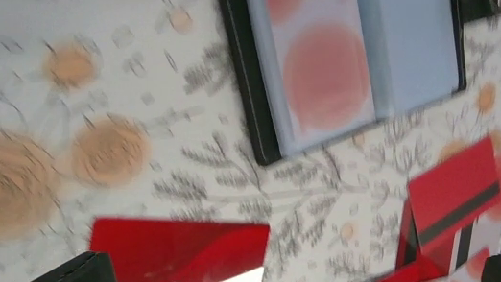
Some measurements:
Q: With sorted(objs, key=lambda o: -o.x), would the card holder at (x=345, y=11) appear before or after a detection at the image's centre column?
A: Before.
Q: Would turning the camera right swing it away from or toward the card holder at (x=345, y=11)?
A: Toward.
